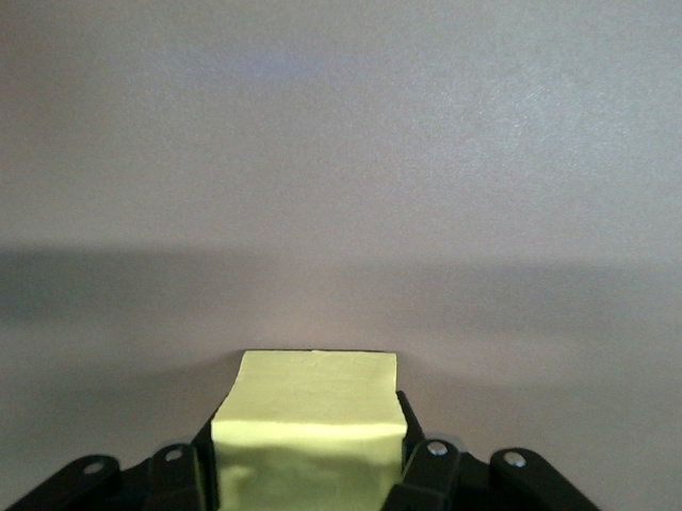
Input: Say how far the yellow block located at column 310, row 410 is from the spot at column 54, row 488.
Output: 6.6 centimetres.
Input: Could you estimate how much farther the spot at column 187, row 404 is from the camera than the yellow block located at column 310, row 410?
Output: 5.7 centimetres.
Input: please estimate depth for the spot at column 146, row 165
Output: 16.9 centimetres.
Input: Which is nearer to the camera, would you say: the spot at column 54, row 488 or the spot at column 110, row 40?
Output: The spot at column 54, row 488.
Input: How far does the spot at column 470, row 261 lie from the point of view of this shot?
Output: 18.0 centimetres.
